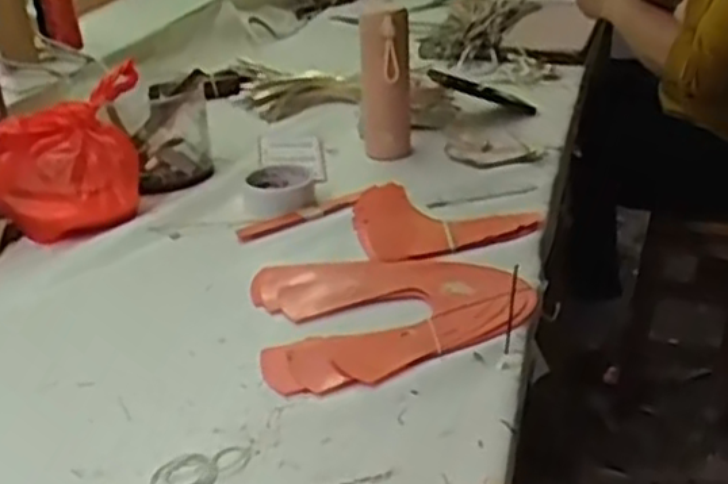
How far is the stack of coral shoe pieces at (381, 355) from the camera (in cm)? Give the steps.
Opposite edges: (264, 309), (534, 287)
True span ≈ 26.3 cm
Apparent span = √((534 - 264)² + (309 - 287)²) = 271 px
Focal length ≈ 890 px
Depth = focal length × true span / apparent span = 890 × 26.3 / 271 = 86.4 cm
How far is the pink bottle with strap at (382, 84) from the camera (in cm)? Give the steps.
Opposite edges: (384, 8), (387, 161)
True span ≈ 20.6 cm
Apparent span = √((387 - 384)² + (161 - 8)²) = 153 px
Depth = focal length × true span / apparent span = 890 × 20.6 / 153 = 119.8 cm
